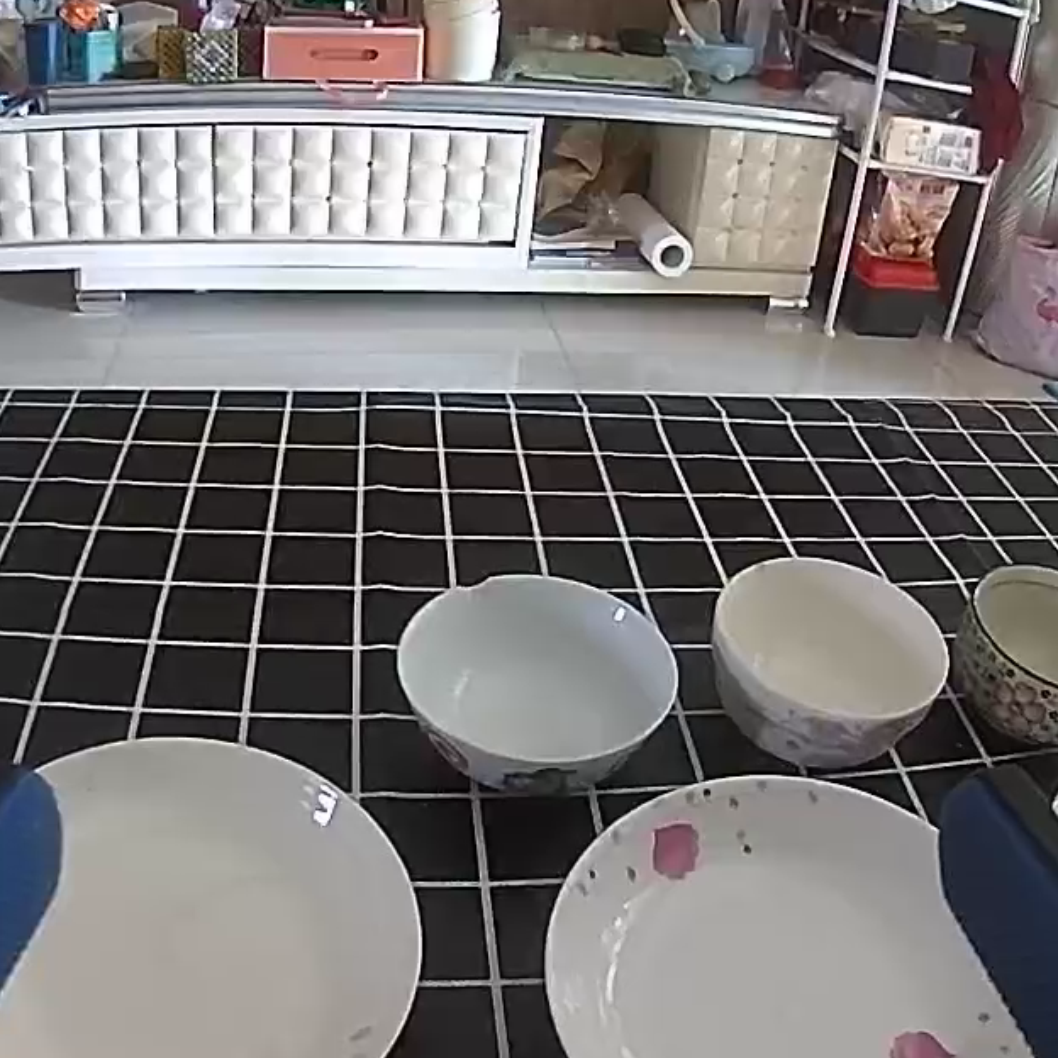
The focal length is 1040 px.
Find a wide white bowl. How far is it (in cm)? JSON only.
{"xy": [529, 675], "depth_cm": 45.4}
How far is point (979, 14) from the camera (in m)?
1.670
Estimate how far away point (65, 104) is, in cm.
155.8
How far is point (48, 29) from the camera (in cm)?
151.4
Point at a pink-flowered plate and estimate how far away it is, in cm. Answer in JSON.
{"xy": [775, 1004], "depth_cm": 33.3}
